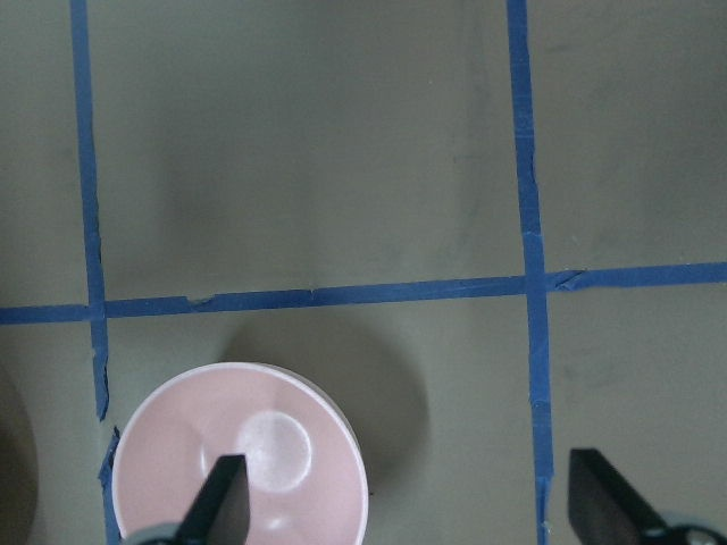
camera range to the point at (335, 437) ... 278 millimetres
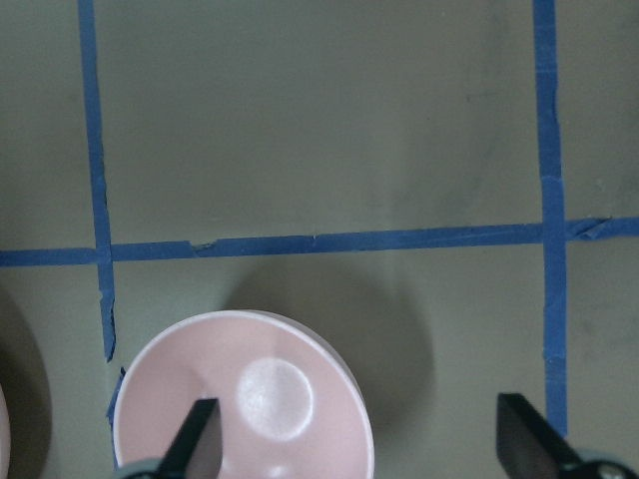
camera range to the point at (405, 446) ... 245 millimetres
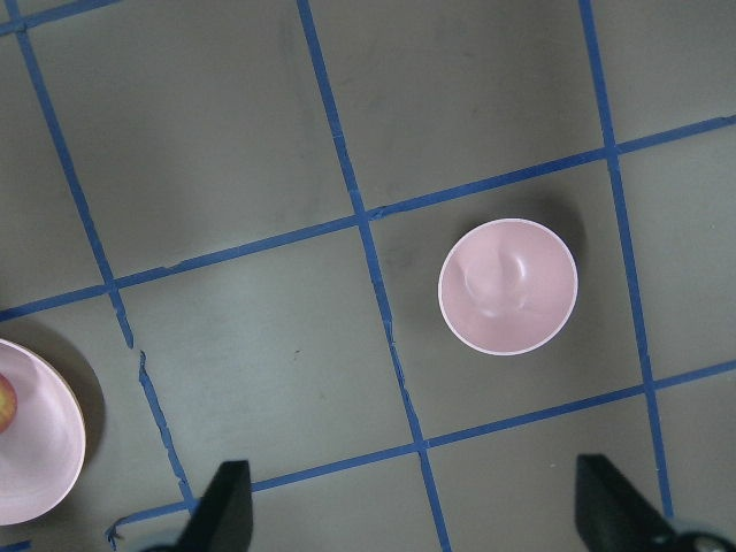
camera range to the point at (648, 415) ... 544 millimetres
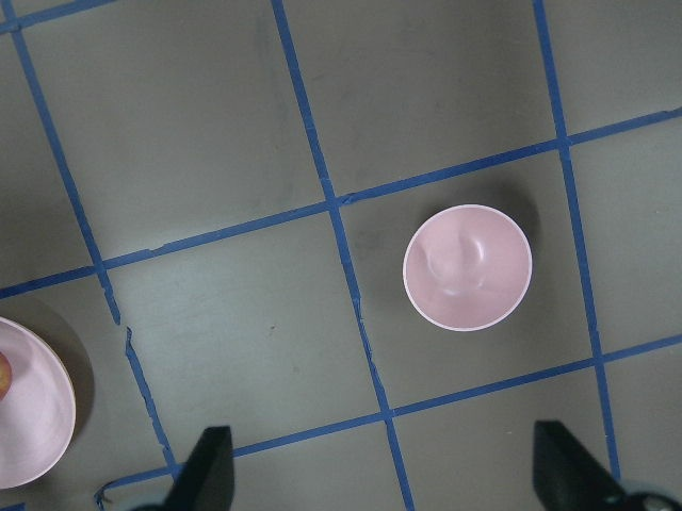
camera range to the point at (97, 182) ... 486 millimetres
